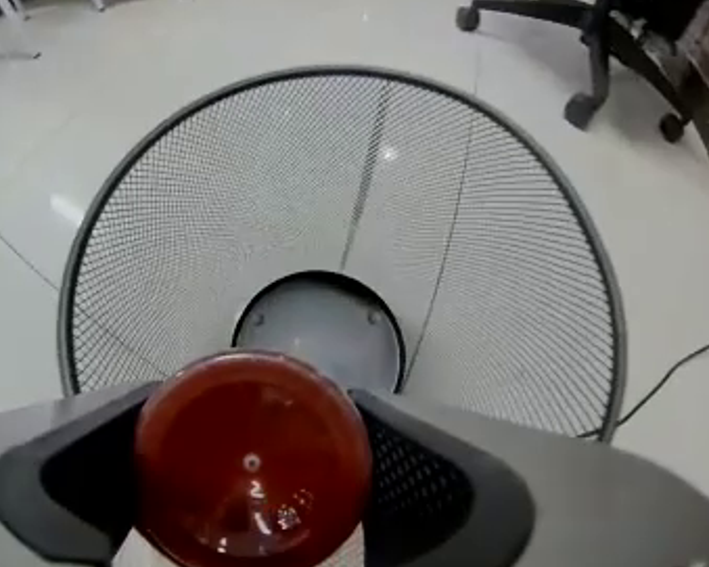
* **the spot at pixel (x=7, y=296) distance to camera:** 32 cm
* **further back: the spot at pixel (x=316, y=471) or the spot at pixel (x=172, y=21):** the spot at pixel (x=172, y=21)
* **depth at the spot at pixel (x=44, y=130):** 43 cm
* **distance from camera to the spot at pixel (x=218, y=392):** 8 cm
